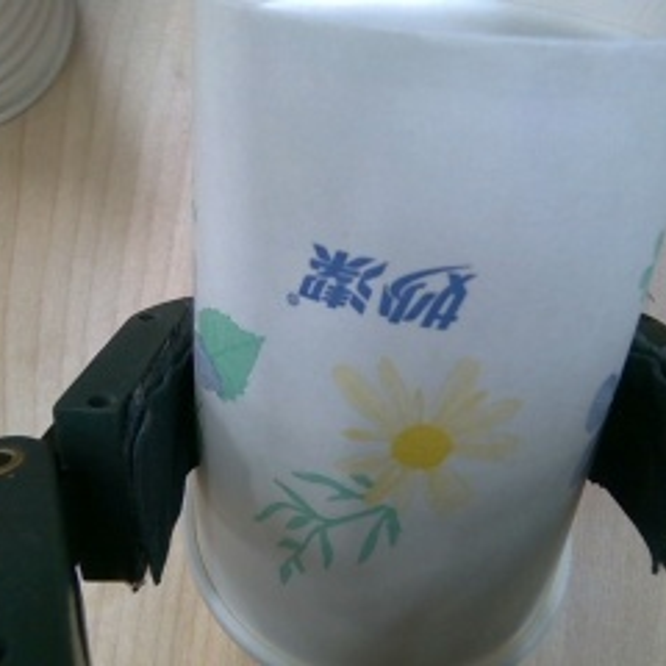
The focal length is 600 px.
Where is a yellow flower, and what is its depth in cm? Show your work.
Location: (420, 434)
Endpoints: (345, 435), (511, 435)
Size in the image = 511 − 345 = 166 px
Actual size ≈ 1.9 cm
Depth = focal length × actual size ÷ size in the image = 600 × 1.9 ÷ 166 = 6.9 cm
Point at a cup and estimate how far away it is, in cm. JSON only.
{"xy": [445, 140], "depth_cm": 5.1}
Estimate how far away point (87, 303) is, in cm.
16.5
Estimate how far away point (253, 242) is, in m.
0.062
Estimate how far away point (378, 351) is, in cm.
6.2
